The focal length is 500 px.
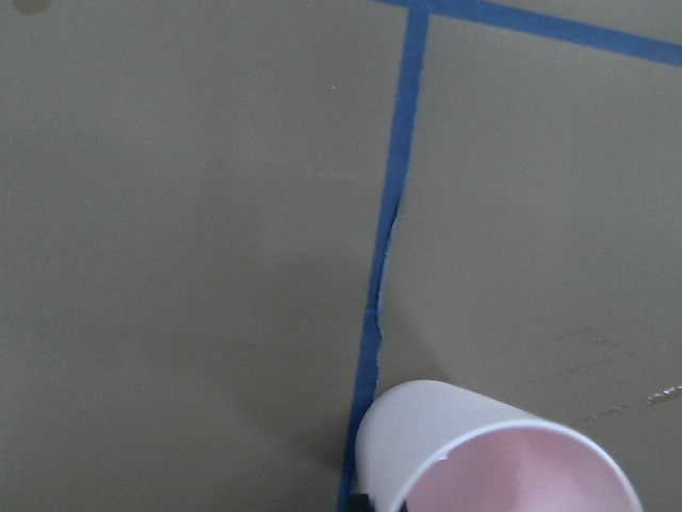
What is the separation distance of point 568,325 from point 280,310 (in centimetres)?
13.9

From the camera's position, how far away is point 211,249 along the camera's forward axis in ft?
0.712

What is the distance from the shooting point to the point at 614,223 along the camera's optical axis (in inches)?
9.57

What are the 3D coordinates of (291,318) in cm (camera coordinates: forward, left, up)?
(22.2, 2.2, -2.7)

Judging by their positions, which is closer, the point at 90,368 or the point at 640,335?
the point at 90,368

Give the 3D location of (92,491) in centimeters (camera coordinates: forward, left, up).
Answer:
(21.2, 10.7, -10.0)

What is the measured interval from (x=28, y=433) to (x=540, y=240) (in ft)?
0.800

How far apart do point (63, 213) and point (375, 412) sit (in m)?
0.158

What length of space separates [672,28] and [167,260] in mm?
268

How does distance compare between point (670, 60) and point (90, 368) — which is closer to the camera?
point (90, 368)

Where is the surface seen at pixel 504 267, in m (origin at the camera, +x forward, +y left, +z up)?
(0.235, -0.077, -0.004)

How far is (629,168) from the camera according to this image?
0.799ft

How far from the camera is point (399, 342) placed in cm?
22.8

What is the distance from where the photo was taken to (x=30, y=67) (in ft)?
0.676

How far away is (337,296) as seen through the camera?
22.4cm

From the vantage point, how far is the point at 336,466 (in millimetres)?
226

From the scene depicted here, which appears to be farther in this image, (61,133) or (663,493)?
(663,493)

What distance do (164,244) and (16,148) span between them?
0.072 metres

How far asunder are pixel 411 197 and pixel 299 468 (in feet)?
0.436

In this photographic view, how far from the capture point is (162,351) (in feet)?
0.706

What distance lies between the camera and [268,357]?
0.725 feet
